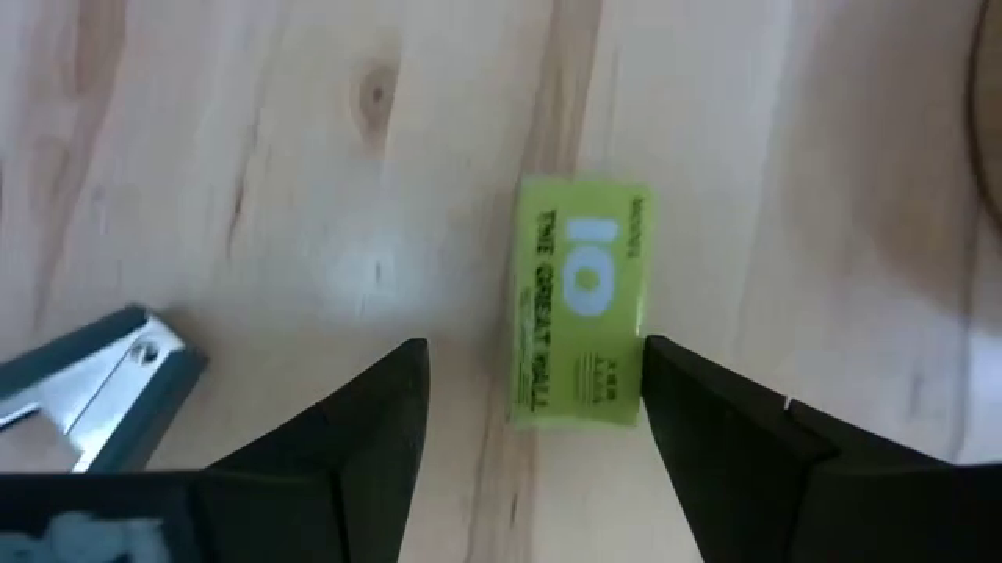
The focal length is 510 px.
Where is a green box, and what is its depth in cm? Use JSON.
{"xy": [583, 219], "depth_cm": 10.2}
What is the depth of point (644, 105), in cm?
11.3
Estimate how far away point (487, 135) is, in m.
0.113
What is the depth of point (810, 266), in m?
0.113
